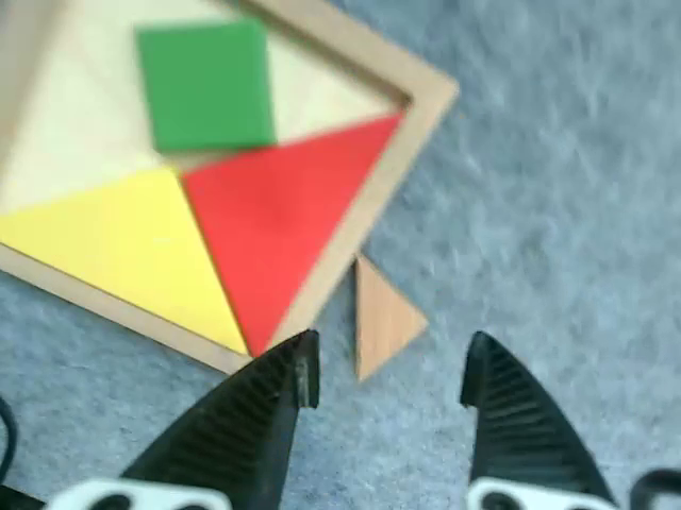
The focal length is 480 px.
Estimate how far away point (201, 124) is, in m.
0.140
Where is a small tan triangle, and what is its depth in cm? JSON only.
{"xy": [382, 317], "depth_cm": 16.4}
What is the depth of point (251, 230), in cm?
15.1
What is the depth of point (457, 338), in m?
0.172
